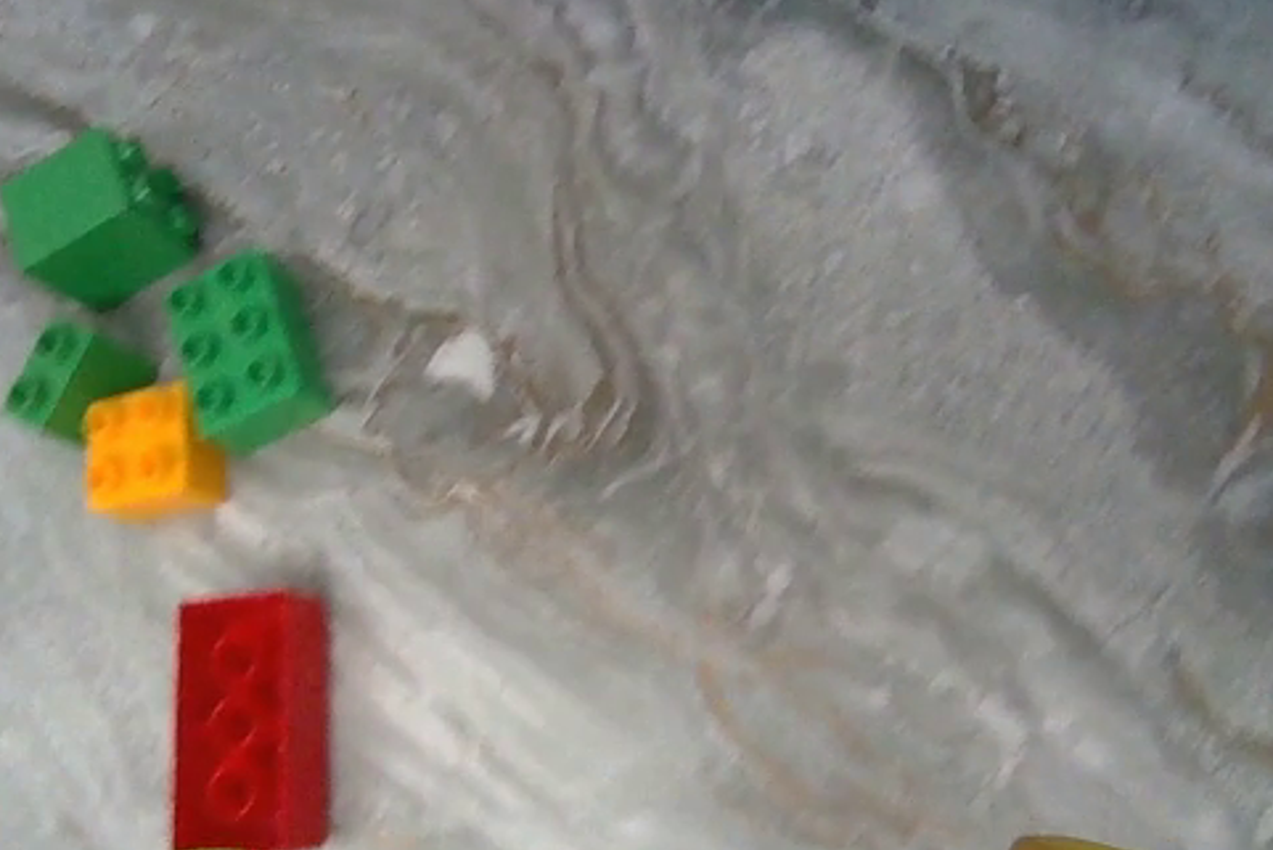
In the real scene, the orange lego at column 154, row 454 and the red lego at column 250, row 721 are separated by 7.8 cm, point to point.
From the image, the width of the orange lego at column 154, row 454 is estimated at 3.2 cm.
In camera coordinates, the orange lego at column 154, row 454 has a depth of 27.6 cm.
